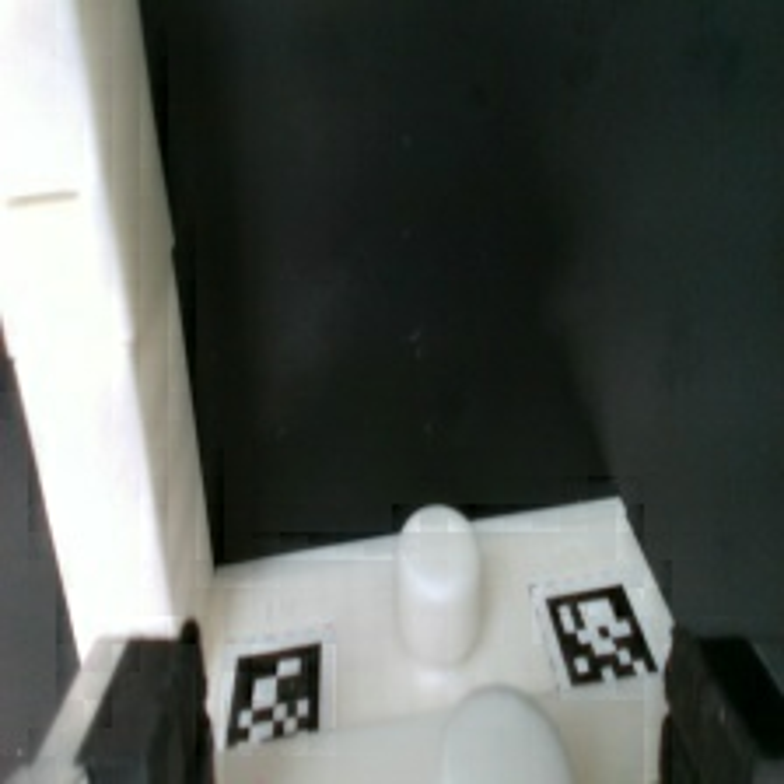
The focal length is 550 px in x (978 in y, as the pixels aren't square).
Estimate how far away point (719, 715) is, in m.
0.07
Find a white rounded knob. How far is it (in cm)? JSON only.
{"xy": [439, 568], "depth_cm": 12.7}
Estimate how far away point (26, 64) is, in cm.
8.6
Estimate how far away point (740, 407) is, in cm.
15.5
